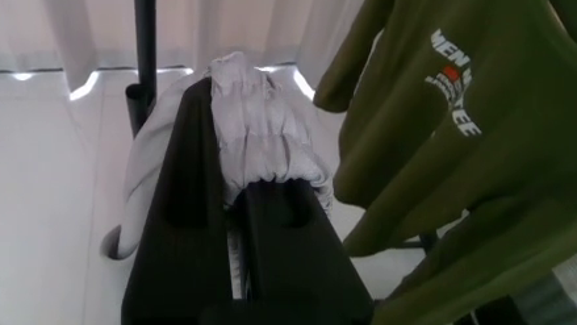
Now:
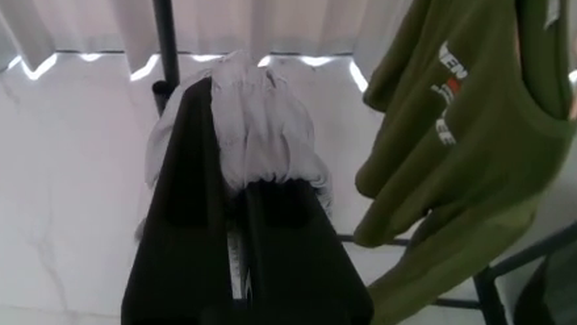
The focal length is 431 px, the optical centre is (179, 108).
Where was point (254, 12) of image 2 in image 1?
[200, 22]
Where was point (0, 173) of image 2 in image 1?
out of view
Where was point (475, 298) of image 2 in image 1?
hidden
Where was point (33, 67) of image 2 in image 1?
out of view
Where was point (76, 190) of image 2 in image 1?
[15, 224]
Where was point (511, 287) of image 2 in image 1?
hidden
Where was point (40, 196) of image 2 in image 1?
out of view
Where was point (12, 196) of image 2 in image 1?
out of view
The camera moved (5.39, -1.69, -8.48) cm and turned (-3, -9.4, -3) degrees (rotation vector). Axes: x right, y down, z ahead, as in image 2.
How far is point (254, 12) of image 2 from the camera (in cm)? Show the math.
Match in image 1: (200, 22)
Lens distortion: small
Corrected for the turn = (200, 22) rotated by (3, 9.4, 3) degrees = (278, -1)
Disparity in x = 278 - 254 = 24 px
Pixels from centre = 278 - 179 = 99 px
Depth = (focal length * move right - pixels from centre * move ahead) / disparity = (431 * 5.39 - 99 * (-8.48)) / 24 = (2323.09 - (-839.52)) / 24 = 3162.61 / 24 = 131.8 cm
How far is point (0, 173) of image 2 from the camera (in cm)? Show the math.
Match in image 1: out of view, so can't triangulate
Depth: about 136.9 cm
